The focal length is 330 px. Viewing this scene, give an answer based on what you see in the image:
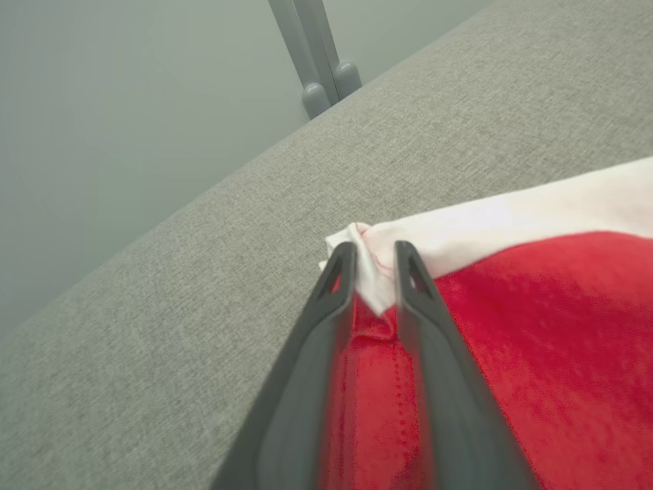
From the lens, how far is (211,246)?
18.6cm

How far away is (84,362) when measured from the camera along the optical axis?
0.165 meters

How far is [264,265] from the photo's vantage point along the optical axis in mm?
163

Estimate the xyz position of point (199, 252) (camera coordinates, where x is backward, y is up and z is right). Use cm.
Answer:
(-18.7, -0.4, -6.8)

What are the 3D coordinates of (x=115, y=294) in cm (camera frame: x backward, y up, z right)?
(-18.9, -2.6, -11.3)

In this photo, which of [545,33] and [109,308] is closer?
[109,308]

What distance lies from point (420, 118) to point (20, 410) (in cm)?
25.1

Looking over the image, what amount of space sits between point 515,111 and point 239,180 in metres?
0.168

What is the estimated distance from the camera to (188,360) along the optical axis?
14.4 cm

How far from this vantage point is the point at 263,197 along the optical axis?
0.199 m

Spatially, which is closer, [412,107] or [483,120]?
[483,120]

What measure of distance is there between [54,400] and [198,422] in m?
0.081

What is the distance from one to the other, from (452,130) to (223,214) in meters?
0.141

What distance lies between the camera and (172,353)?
0.489ft

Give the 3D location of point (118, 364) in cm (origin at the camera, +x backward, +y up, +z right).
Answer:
(-15.6, -5.3, -9.2)

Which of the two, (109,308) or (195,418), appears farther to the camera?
(109,308)

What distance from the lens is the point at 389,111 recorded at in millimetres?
210

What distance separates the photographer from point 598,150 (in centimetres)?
13.7

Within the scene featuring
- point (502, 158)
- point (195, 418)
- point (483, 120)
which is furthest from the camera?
point (483, 120)

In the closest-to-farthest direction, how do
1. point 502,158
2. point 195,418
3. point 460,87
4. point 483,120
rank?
point 195,418 → point 502,158 → point 483,120 → point 460,87

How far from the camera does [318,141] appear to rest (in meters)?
0.214

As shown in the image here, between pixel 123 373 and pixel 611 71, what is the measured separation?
0.292 meters

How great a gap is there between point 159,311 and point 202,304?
0.96 inches
